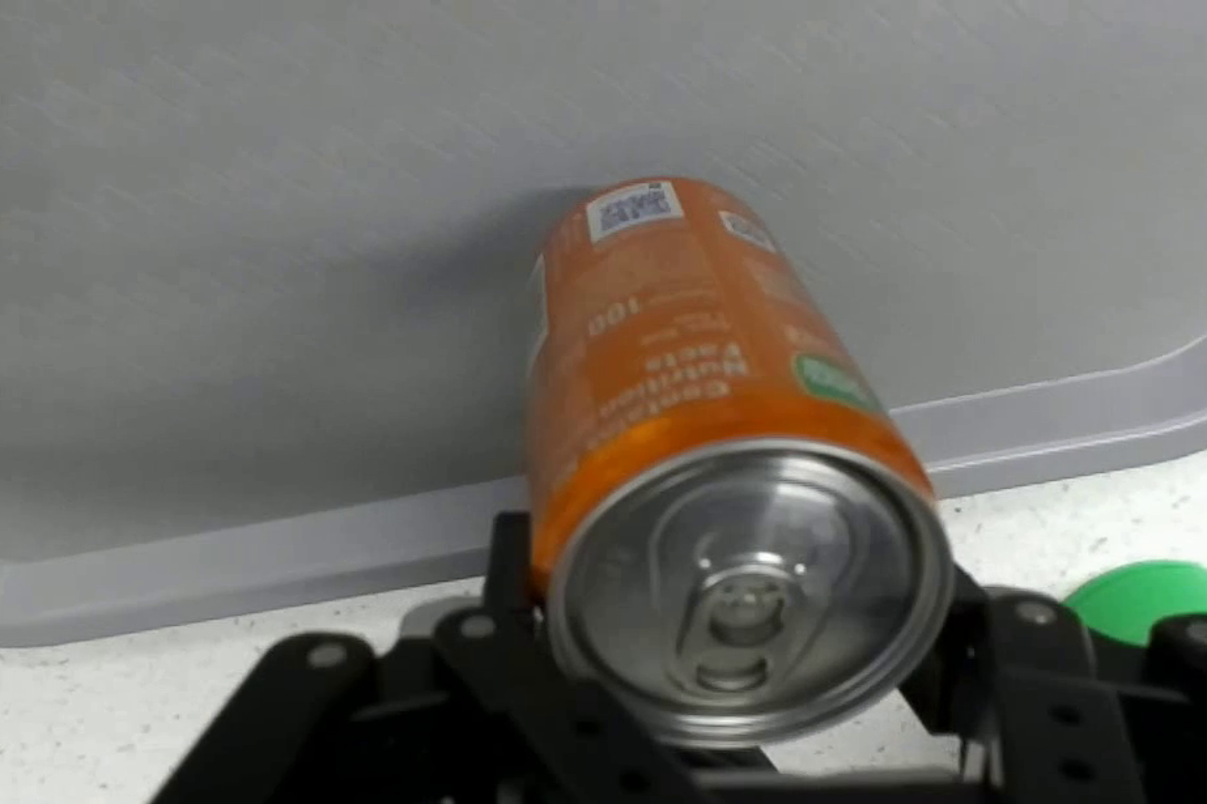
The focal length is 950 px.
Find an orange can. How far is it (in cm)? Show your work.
Location: (743, 570)
Opposite edges: (535, 577), (856, 368)
Size in pixels = √((856 − 535)² + (577 − 368)²) = 383 px
Physical size ≈ 5.5 cm
Depth = focal length × physical size ÷ size in pixels = 950 × 5.5 ÷ 383 = 13.6 cm
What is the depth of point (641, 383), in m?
0.136
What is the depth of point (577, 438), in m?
0.137
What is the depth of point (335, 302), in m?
0.239
